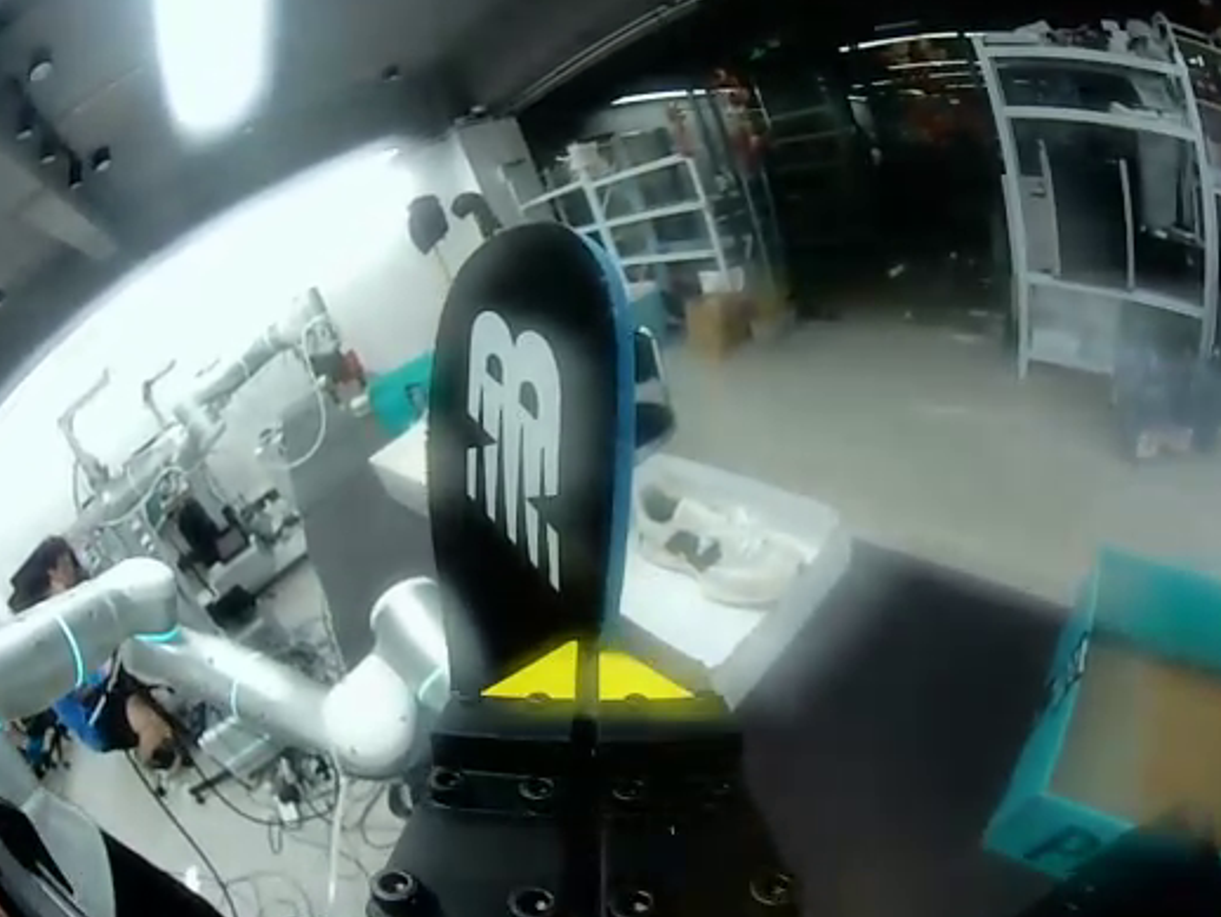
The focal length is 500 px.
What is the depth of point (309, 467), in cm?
189.7
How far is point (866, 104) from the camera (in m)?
2.689
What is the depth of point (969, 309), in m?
2.652
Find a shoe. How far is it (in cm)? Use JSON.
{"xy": [743, 564], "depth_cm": 62.4}
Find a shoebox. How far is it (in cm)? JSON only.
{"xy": [717, 321], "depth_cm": 315.8}
